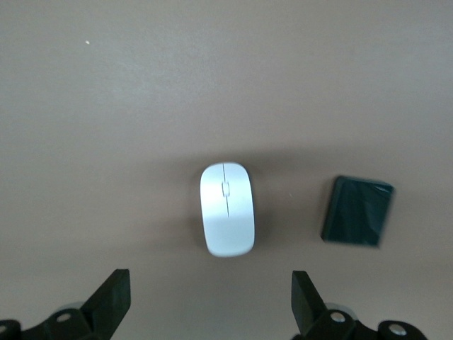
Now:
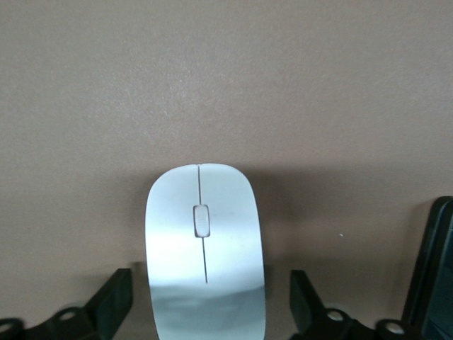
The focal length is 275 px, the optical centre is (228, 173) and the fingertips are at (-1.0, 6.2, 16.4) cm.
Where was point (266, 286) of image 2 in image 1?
[254, 221]
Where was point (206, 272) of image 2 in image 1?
[228, 212]
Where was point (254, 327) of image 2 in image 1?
[249, 236]
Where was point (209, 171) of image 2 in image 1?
[228, 167]
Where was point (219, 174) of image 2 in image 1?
[232, 168]
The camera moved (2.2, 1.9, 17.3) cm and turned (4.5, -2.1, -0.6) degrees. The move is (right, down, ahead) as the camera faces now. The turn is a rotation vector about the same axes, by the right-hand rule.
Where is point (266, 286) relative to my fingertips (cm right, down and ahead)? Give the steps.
Match in image 1: (254, 221)
Lens distortion: small
Without the rotation = (254, 221) rotated by (-4.5, 2.1, 0.6) degrees = (264, 244)
Disparity in y = 244 − 286 = -42 px
Pixels from centre = 244 − 173 = 71 px
Depth = (focal length × move down − pixels from centre × move ahead) / disparity = (275 × 1.9 − 71 × 17.3) / (-42) = (522.5 − 1228.3) / (-42) = -705.8 / (-42) = 16.8 cm
Right of the camera = (x − centre x) × depth / focal length = (266 − 228) × 16.8 / 275 = 2.3 cm
Down from the camera = (y − centre y) × depth / focal length = (286 − 173) × 16.8 / 275 = 6.9 cm
From the fingertips = (right, down, depth) − fingertips = (2.3, 6.9, 16.8) − (-1.0, 6.2, 16.4) = (3.3, 0.7, 0.4) cm
Would closing now pinch that exact spot? maybe
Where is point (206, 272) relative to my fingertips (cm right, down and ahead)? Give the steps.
Match in image 1: (228, 212)
Lens distortion: small
Without the rotation = (228, 212) rotated by (-4.5, 2.1, 0.6) degrees = (238, 234)
Disparity in y = 234 − 272 = -38 px
Pixels from centre = 234 − 173 = 61 px
Depth = (focal length × move down − pixels from centre × move ahead) / disparity = (275 × 1.9 − 61 × 17.3) / (-38) = (522.5 − 1055.3) / (-38) = -532.8 / (-38) = 14.0 cm
Right of the camera = (x − centre x) × depth / focal length = (206 − 228) × 14.0 / 275 = -1.1 cm
Down from the camera = (y − centre y) × depth / focal length = (272 − 173) × 14.0 / 275 = 5.0 cm
From the fingertips = (right, down, depth) − fingertips = (-1.1, 5.0, 14.0) − (-1.0, 6.2, 16.4) = (-0.1, -1.2, -2.4) cm
Would closing now pinch that exact spot? maybe
